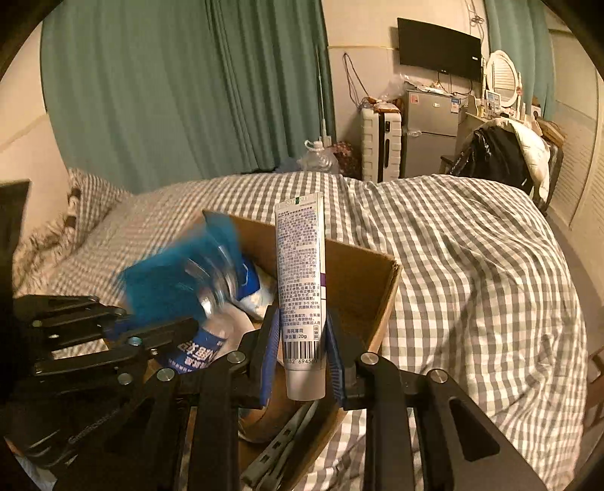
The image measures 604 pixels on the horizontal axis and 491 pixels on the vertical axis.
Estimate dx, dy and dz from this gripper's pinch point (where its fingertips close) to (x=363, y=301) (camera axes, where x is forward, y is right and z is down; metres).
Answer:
(0.092, 0.059, 0.011)

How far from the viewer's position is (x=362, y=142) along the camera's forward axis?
4.692 ft

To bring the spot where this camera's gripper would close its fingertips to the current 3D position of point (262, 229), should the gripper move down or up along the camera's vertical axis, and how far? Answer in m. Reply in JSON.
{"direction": "up", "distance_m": 0.060}

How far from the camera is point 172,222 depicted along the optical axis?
1.447ft

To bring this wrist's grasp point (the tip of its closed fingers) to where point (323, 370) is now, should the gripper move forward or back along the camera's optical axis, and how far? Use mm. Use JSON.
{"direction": "back", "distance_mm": 25}

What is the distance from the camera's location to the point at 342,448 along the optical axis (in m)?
0.162

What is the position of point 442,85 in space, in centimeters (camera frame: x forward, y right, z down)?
(123.2, 112.4, -133.9)

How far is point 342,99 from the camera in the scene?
5.182 feet

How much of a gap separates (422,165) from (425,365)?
1.631 metres

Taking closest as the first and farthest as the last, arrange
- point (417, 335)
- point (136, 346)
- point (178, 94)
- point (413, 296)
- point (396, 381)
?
1. point (396, 381)
2. point (136, 346)
3. point (417, 335)
4. point (413, 296)
5. point (178, 94)

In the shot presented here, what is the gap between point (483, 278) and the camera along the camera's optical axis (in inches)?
8.09

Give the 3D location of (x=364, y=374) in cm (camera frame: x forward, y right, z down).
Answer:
(7.1, 2.2, 4.2)

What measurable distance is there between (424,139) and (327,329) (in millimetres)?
1688

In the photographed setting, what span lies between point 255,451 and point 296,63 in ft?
7.217

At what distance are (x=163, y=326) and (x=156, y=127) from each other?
4.497 feet

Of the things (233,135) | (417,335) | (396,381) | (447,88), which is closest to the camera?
(396,381)

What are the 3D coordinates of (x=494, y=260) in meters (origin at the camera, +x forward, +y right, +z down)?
(0.207, 0.229, 0.008)

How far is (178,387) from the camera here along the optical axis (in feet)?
0.199

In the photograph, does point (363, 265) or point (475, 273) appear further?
point (475, 273)

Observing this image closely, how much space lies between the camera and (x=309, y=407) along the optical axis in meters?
0.180

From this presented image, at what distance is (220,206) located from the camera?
442 millimetres

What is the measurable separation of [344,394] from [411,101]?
66.08 inches

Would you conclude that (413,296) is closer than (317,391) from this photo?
No

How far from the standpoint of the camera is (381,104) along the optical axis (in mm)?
1298

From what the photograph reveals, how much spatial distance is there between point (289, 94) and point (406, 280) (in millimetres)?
1964

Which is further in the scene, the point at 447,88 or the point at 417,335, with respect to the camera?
the point at 447,88

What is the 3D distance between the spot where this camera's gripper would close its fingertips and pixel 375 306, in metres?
0.114
